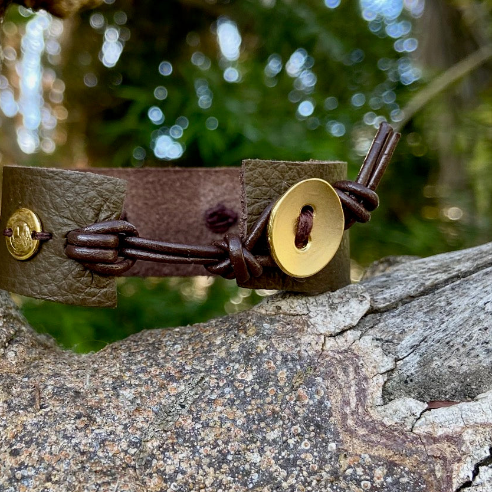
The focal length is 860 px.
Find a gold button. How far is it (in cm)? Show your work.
Location: (320, 228)
Edge pixels: (293, 277), (319, 178)
Apparent span = √((319 - 293)² + (277 - 178)²) = 102 px
Real span ≈ 1.7 cm
Depth = focal length · real span / apparent span = 860 · 1.7 / 102 = 14.3 cm
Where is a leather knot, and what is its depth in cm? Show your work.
Location: (101, 246)
Edge pixels: (66, 245), (135, 234)
Apparent span = √((135 - 66)² + (245 - 234)²) = 70 px
Real span ≈ 1.2 cm
Depth = focal length · real span / apparent span = 860 · 1.2 / 70 = 14.7 cm
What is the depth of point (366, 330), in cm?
14.5
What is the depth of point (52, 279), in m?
0.153
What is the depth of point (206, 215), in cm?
20.9
